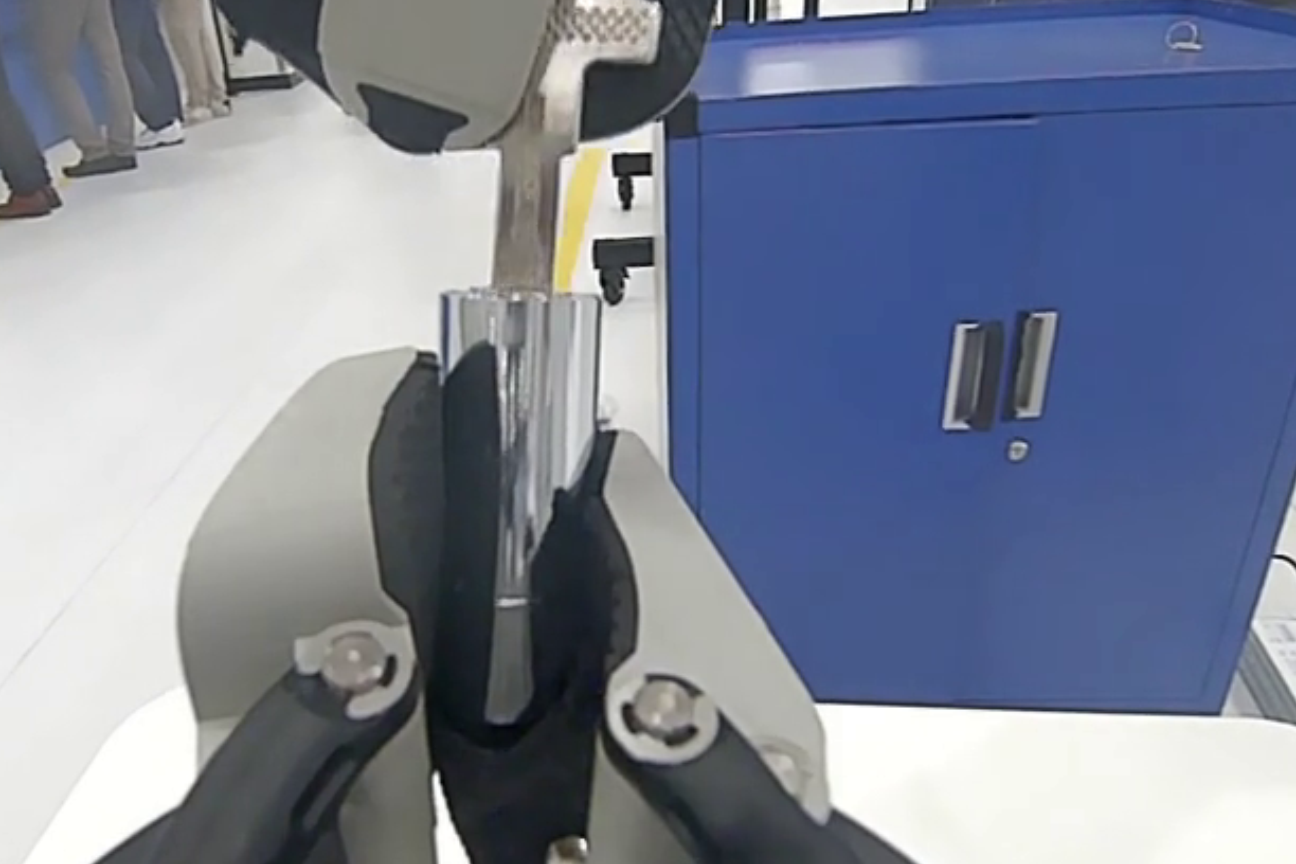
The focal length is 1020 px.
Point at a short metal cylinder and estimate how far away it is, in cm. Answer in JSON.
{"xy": [538, 339], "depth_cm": 11.3}
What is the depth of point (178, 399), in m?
2.389
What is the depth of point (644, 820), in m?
0.082
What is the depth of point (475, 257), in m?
3.085
